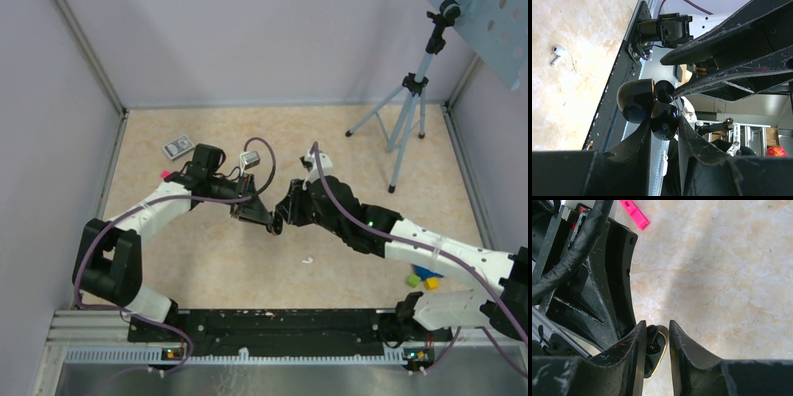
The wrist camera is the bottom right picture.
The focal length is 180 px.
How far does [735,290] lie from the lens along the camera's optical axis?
12.55 inches

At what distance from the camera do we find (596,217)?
8.3 cm

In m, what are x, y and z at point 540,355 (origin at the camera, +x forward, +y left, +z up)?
(0.372, 0.261, -0.123)

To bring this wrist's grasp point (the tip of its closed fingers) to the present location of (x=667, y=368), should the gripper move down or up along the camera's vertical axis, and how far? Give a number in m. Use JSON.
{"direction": "down", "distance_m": 0.119}

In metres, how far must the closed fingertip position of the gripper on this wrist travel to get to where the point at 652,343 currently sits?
0.03

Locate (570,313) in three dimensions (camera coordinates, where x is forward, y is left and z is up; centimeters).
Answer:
(16.1, 8.5, -1.4)

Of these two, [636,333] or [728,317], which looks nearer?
[636,333]

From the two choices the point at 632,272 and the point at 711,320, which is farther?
the point at 632,272

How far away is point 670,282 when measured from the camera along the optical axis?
0.38m

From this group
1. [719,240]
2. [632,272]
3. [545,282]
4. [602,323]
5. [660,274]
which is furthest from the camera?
[632,272]

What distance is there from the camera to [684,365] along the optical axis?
0.222 feet

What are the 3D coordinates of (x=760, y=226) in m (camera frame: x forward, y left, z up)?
(0.318, -0.179, 0.129)

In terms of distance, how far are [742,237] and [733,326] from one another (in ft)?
0.55

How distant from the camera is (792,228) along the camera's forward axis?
296 mm

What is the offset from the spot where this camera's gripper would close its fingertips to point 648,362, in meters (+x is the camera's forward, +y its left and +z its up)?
(0.016, 0.010, -0.039)

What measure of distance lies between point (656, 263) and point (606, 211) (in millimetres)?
322

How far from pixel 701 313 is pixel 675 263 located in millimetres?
123

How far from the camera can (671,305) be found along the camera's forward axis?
36.9 centimetres

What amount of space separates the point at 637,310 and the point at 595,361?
0.34 m

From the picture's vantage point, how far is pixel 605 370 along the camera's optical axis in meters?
0.04

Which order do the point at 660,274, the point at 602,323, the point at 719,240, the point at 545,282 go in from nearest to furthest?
the point at 545,282 < the point at 602,323 < the point at 719,240 < the point at 660,274

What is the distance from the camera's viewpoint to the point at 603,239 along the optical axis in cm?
14.5

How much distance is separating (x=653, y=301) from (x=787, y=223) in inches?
11.24

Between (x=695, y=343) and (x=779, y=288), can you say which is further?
(x=779, y=288)

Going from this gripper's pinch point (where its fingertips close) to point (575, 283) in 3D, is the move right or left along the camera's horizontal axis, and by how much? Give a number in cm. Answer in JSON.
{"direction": "left", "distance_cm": 7.3}

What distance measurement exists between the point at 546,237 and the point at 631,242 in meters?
0.07

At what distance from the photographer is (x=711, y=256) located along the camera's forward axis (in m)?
0.35
